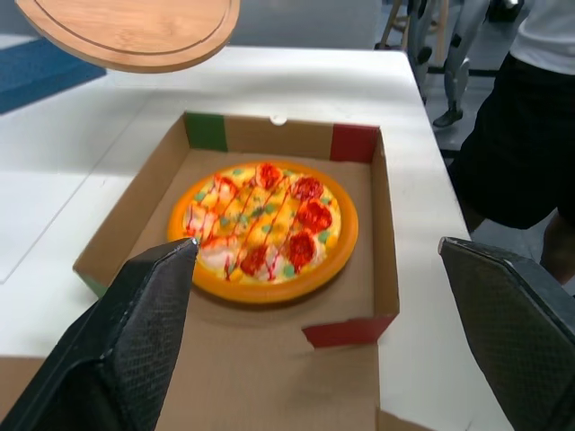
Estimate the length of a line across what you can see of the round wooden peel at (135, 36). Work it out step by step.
Actual size ≈ 15.2 cm
Edge pixels: (46, 36), (229, 36)
Size in the image = 229 - 46 = 183 px
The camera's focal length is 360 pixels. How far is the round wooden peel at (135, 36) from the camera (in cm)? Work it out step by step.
Distance = focal length × actual size / size in the image = 360 × 15.2 / 183 = 29.9 cm
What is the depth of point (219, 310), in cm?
26.8
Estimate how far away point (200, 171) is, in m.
0.387
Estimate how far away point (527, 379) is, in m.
0.066
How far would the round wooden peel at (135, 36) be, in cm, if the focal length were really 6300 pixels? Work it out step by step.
Distance = focal length × actual size / size in the image = 6300 × 15.2 / 183 = 523.3 cm
